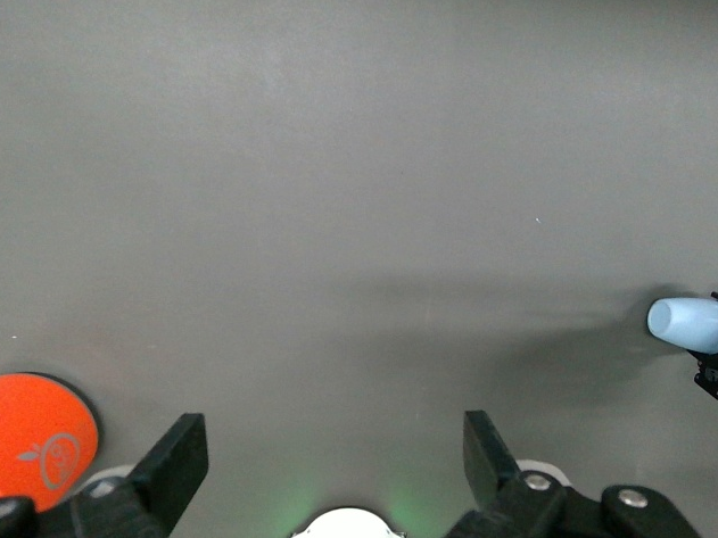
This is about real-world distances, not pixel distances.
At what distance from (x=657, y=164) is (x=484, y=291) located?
276mm

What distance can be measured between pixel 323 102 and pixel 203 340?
35.4cm

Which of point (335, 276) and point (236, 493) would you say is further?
point (236, 493)

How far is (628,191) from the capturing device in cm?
57.3

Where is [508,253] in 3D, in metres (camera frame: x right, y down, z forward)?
(0.200, -0.021, 0.589)

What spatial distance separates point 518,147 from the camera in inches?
21.89

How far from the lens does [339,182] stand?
56.1cm

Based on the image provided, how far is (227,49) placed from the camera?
521 mm

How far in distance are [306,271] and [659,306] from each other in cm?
47.9

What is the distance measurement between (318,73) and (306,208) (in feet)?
0.535

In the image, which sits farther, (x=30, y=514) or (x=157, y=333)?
(x=157, y=333)

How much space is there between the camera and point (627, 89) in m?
0.542

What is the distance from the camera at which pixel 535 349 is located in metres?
0.623

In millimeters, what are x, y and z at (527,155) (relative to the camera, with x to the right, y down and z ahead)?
(214, -145, 559)

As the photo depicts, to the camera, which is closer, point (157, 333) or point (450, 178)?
point (450, 178)

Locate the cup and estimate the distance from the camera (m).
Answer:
(685, 324), 0.551 m

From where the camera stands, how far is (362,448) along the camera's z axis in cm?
65.7

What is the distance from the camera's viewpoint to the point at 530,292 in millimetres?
603
